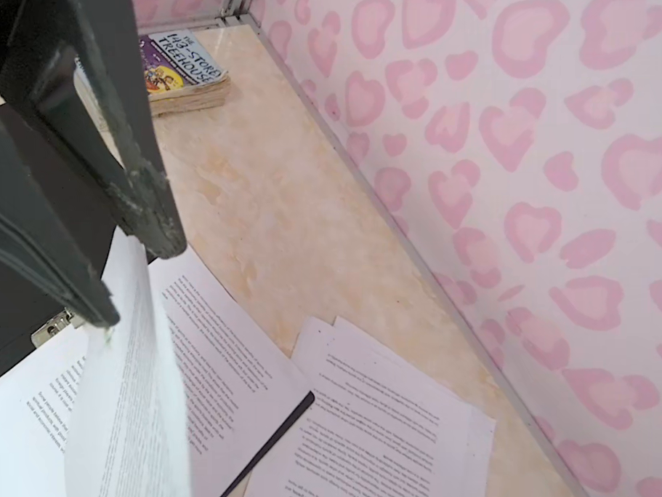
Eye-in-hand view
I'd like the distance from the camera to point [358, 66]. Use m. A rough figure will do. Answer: About 0.73 metres.
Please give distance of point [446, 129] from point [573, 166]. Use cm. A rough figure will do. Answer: About 14 centimetres.
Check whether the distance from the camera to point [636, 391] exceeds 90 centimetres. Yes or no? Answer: No.
